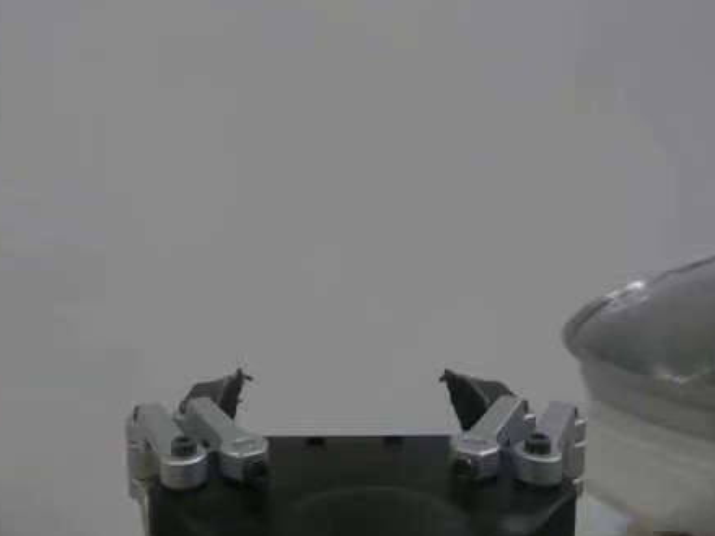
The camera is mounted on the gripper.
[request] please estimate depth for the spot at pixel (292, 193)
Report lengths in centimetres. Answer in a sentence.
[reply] The camera sees the spot at pixel (292, 193) at a depth of 56.1 centimetres.
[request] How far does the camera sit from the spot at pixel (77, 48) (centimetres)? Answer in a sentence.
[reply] The range from the camera to the spot at pixel (77, 48) is 52.2 centimetres.
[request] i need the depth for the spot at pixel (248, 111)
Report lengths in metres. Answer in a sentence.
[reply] Relative to the camera, the spot at pixel (248, 111) sits at a depth of 0.549 metres.
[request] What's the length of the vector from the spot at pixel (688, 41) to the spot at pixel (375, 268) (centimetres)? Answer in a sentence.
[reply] Measured in 3D, the distance from the spot at pixel (688, 41) to the spot at pixel (375, 268) is 41.7 centimetres.
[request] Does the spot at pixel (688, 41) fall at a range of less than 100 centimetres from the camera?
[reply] Yes.
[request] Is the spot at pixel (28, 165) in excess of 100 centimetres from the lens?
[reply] No.
